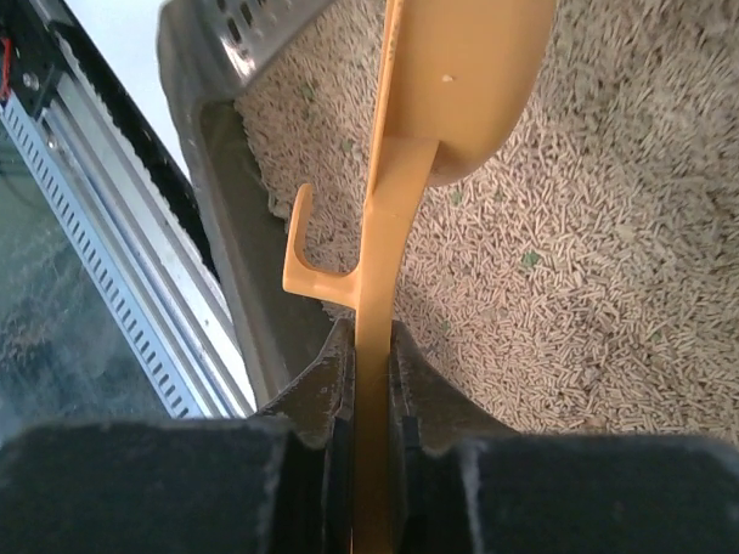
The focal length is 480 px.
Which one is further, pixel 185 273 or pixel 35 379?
pixel 35 379

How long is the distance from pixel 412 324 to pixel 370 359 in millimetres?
156

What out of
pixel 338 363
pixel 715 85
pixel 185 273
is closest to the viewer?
pixel 338 363

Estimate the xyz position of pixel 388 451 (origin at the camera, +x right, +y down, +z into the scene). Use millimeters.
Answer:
(4, 38, 103)

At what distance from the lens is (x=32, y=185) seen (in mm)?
466

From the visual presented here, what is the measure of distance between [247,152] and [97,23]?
0.23 m

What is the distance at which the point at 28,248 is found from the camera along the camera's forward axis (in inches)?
19.18

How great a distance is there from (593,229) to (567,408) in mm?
84

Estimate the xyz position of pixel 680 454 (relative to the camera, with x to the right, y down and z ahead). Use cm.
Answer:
(2.2, 1.3, 3.3)

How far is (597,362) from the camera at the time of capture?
0.690ft

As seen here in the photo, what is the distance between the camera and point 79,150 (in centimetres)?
41.9

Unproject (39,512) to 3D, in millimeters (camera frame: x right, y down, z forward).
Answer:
(-21, 15, 31)

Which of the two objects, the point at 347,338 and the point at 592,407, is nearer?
the point at 347,338

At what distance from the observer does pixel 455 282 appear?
245 millimetres

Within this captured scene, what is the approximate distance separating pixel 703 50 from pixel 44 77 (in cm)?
48.7

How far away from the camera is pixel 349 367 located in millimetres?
113

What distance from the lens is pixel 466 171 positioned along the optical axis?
0.351ft

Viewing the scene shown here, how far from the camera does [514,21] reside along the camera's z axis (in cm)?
8.6

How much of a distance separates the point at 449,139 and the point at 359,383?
0.06 metres

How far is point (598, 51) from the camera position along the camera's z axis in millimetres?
193

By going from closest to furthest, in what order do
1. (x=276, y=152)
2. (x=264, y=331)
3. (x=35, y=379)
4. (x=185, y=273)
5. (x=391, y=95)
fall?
(x=391, y=95), (x=264, y=331), (x=276, y=152), (x=185, y=273), (x=35, y=379)

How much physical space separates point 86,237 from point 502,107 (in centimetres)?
44.0

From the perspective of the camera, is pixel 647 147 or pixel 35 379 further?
pixel 35 379
